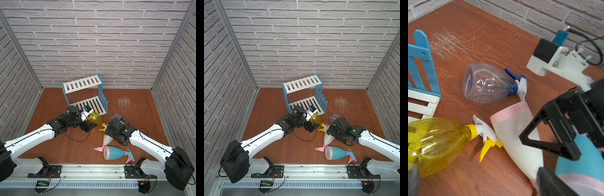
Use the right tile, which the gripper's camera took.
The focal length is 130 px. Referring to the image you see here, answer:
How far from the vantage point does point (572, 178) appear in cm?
23.2

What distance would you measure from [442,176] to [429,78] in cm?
19.1

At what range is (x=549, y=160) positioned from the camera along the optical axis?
317 millimetres

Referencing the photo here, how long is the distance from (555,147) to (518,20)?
22.84 inches

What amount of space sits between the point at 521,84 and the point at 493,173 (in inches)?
9.23

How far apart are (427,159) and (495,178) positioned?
149 mm

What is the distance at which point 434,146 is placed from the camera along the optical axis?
0.176m

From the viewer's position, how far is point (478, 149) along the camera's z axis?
0.907 ft

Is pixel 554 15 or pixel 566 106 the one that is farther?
pixel 554 15

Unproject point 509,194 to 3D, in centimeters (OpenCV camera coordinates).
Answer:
(0.4, 17.9, 25.3)

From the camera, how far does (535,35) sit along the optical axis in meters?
0.630

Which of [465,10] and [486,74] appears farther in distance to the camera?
[465,10]

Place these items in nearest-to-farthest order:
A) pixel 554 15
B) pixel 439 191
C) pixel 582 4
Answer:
1. pixel 439 191
2. pixel 582 4
3. pixel 554 15

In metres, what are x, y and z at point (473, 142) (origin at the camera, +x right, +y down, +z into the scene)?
(-0.075, 0.098, 0.280)

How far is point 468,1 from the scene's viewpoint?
63.5 centimetres

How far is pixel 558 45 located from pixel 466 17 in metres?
0.494

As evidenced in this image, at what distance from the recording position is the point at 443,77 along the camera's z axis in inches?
13.53

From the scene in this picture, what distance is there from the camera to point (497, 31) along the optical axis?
0.539 metres

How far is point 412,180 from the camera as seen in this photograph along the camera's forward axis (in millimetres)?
68

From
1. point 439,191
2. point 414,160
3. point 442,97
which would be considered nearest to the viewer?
point 414,160

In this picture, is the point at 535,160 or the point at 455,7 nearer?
the point at 535,160

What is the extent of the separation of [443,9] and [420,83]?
432 millimetres

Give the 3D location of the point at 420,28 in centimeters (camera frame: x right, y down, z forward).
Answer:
(-31.9, -24.3, 42.1)
